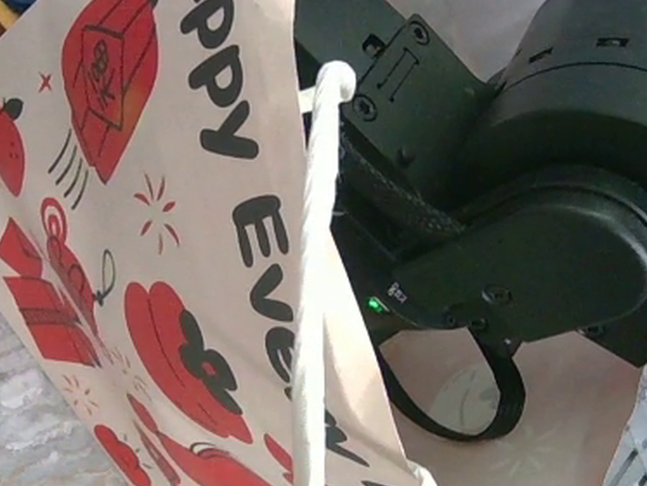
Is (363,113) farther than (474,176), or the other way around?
(363,113)

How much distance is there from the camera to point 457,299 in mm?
164

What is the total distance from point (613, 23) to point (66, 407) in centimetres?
30.3

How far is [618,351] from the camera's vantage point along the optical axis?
168mm

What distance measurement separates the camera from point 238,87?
13.5 cm

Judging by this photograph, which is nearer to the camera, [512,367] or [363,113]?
[363,113]

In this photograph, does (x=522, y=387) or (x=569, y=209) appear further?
(x=522, y=387)

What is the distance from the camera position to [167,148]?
15.8 cm

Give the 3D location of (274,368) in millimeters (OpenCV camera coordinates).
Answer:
(-11, 29, 156)

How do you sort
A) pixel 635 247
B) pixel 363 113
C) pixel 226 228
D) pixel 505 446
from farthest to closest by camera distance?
pixel 505 446, pixel 363 113, pixel 226 228, pixel 635 247

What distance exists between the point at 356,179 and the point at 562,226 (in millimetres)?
56

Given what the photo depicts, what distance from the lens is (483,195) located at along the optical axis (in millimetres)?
150

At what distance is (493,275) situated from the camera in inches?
5.93

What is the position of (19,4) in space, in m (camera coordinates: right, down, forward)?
(-0.139, -0.109, 0.308)

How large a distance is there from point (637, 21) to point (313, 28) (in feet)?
0.239

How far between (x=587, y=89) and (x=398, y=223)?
0.182ft

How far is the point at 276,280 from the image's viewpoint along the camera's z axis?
14.1 cm

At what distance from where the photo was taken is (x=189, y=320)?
0.579 ft

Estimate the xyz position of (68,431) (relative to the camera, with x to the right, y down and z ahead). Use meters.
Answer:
(-0.131, 0.097, 0.339)

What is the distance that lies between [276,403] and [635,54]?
0.110 m

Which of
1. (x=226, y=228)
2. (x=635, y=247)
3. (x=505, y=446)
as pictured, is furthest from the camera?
(x=505, y=446)

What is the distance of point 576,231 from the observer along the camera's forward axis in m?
0.132
